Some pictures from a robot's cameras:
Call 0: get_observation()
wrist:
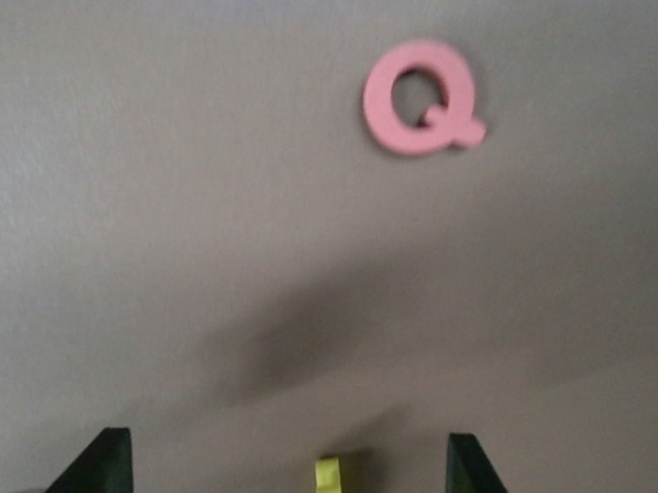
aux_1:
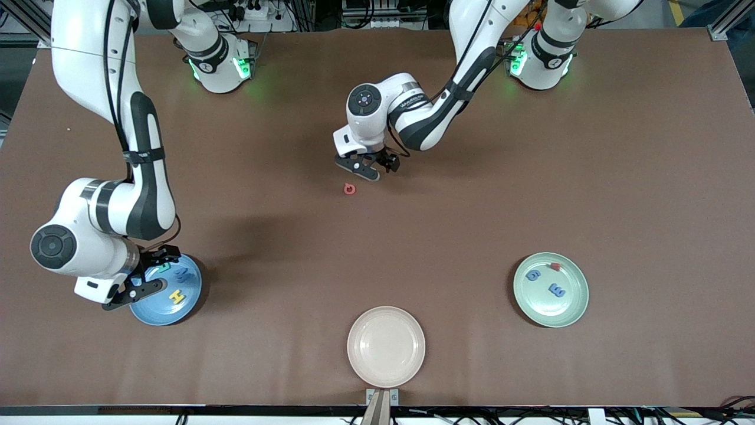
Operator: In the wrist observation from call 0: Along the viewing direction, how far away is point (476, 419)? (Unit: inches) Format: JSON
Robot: {"estimate_in": 7.5}
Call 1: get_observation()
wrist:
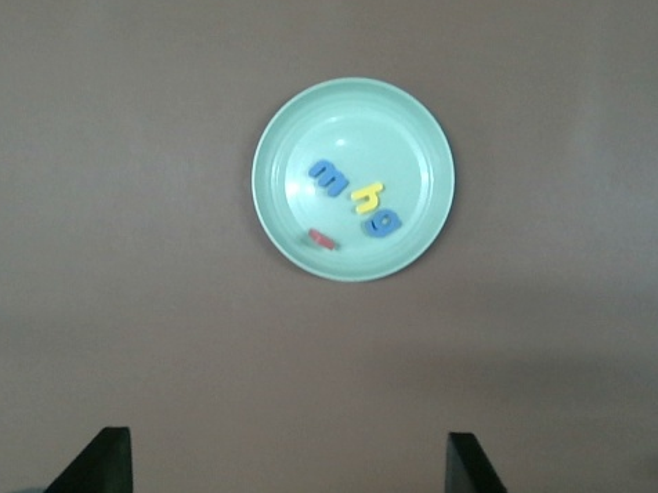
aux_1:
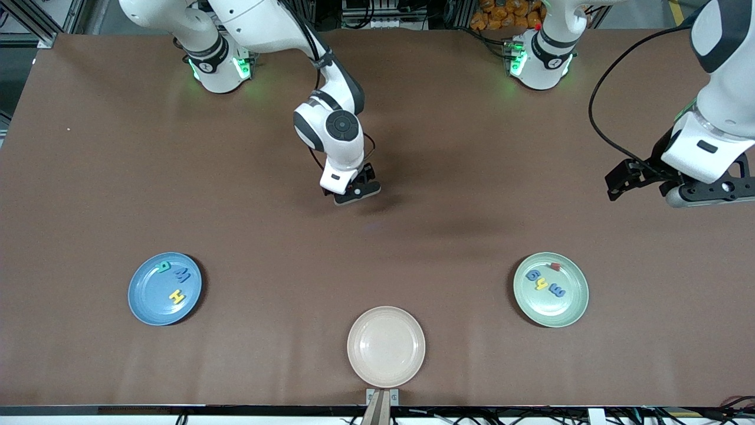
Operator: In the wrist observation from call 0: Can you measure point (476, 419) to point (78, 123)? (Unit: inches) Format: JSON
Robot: {"estimate_in": 6.5}
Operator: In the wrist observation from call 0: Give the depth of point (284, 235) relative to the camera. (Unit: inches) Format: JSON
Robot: {"estimate_in": 6.8}
